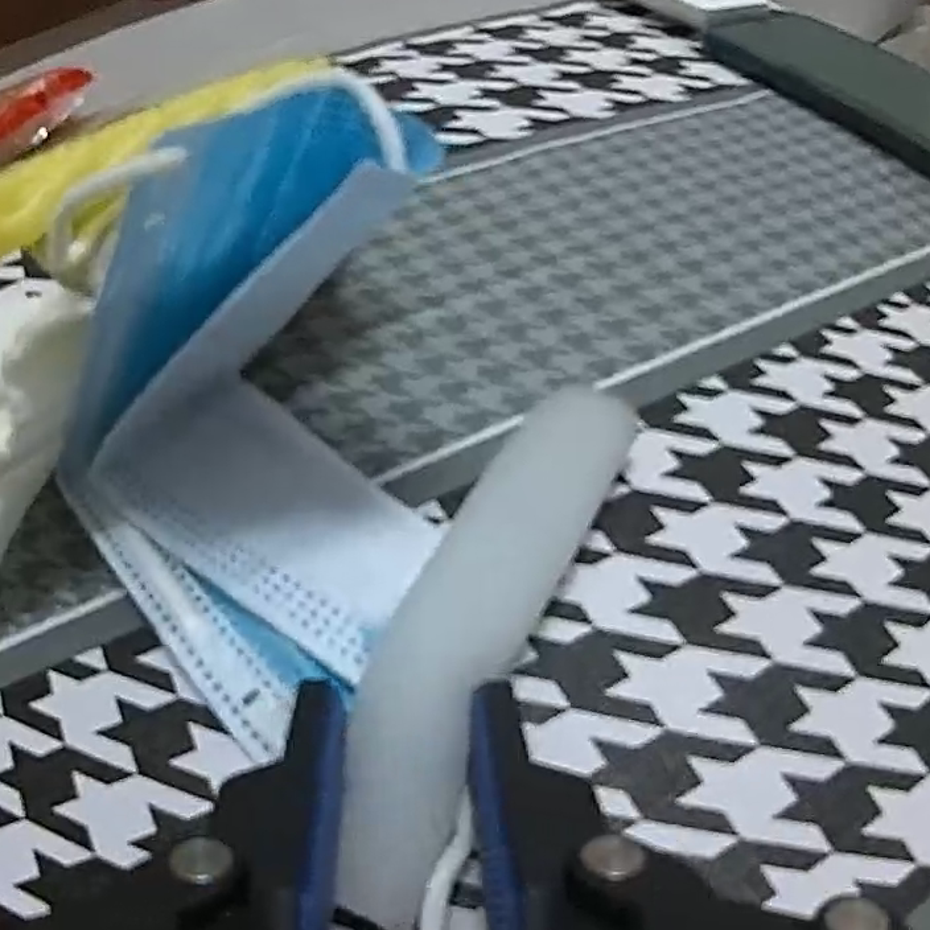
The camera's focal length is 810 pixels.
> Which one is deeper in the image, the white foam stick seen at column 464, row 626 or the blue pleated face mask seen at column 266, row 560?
Probably the blue pleated face mask.
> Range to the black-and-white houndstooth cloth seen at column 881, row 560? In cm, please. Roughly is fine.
14 centimeters, roughly.
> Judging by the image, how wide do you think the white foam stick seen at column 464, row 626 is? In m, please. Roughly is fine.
roughly 0.02 meters
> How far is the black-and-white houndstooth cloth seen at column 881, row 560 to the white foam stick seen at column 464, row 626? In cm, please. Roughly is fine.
It's about 9 centimeters.
